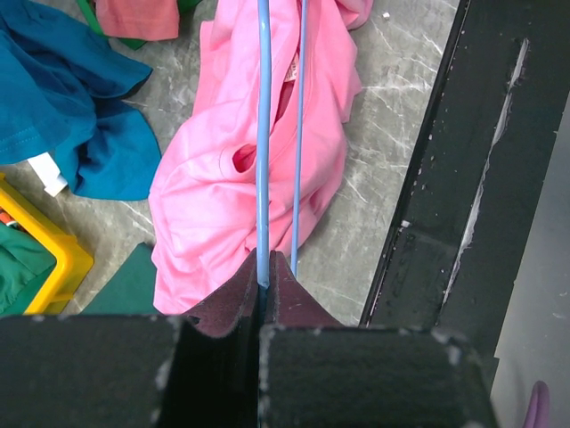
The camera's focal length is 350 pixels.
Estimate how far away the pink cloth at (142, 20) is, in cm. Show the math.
True span ≈ 9.0 cm
Opposite edges: (97, 20), (178, 20)
Span in the image = 178 − 97 = 81 px
Distance = focal length × true span / span in the image = 350 × 9.0 / 81 = 38.9 cm
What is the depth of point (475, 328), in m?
0.339
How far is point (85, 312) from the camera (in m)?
0.427
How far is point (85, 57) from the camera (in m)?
0.424
